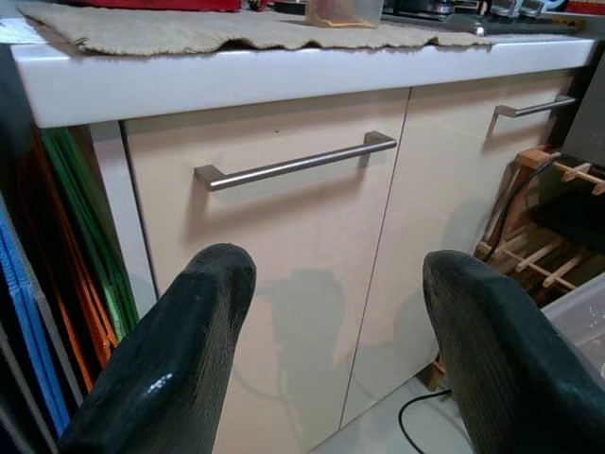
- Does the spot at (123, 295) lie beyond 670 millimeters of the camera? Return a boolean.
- false
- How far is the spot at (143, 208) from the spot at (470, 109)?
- about 429 millimeters
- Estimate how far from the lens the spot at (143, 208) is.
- about 289 millimeters
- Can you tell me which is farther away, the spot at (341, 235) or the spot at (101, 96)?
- the spot at (341, 235)
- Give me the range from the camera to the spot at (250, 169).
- about 329 millimeters
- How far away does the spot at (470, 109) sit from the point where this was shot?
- about 507 millimeters
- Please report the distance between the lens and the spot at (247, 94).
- about 283 millimeters
